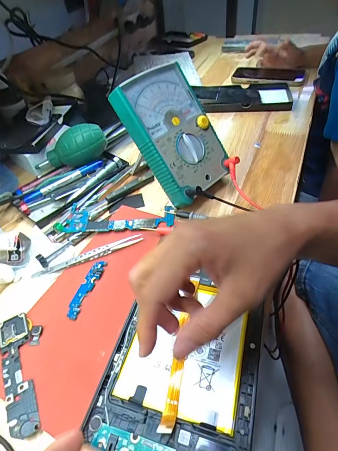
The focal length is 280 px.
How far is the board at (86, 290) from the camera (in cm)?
31.0
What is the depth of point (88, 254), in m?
0.335
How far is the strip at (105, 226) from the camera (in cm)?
38.2
